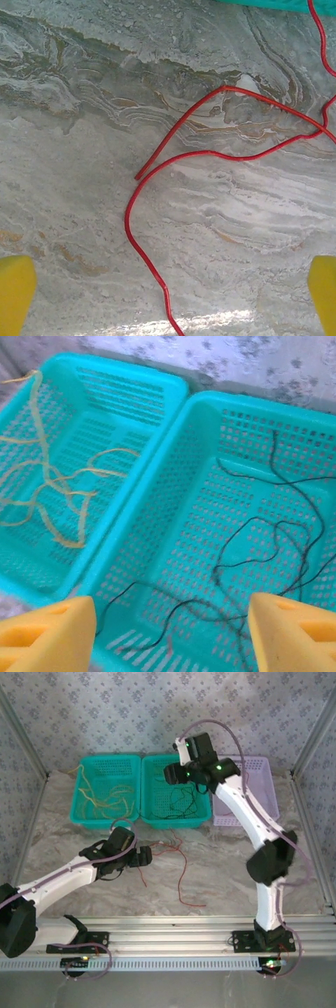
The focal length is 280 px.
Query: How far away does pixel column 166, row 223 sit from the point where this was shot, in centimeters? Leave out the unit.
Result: 18.2
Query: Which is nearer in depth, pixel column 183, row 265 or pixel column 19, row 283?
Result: pixel column 19, row 283
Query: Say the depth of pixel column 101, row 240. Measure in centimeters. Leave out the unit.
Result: 17.0
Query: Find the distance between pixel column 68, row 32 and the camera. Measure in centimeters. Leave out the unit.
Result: 17.5
